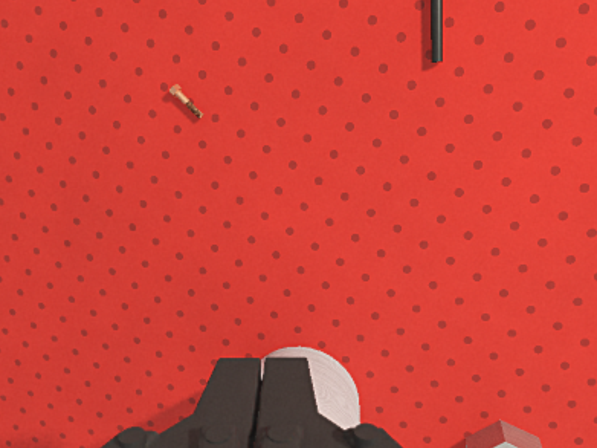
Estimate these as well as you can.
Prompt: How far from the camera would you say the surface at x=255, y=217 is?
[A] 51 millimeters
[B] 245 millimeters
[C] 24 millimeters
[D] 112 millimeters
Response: [B] 245 millimeters

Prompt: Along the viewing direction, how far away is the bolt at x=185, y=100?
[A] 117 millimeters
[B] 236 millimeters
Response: [B] 236 millimeters

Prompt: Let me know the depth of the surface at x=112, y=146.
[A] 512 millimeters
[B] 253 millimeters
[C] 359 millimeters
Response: [B] 253 millimeters

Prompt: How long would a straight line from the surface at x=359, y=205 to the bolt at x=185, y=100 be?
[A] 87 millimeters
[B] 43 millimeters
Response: [A] 87 millimeters

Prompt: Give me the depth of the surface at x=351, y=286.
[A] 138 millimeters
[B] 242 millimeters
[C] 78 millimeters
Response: [B] 242 millimeters

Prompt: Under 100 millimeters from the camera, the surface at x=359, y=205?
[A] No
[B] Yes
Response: [A] No

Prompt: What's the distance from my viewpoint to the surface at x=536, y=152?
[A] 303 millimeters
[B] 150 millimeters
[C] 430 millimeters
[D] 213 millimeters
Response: [D] 213 millimeters

